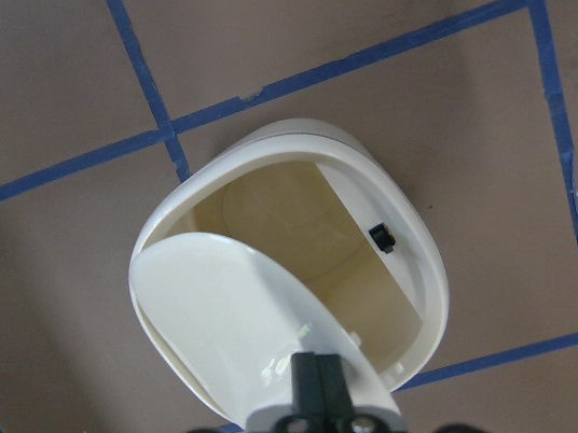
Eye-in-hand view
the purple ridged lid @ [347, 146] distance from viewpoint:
No purple ridged lid visible.
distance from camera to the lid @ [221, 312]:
182 mm.
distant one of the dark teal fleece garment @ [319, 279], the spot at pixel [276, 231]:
No dark teal fleece garment in view.
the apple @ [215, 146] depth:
No apple in view.
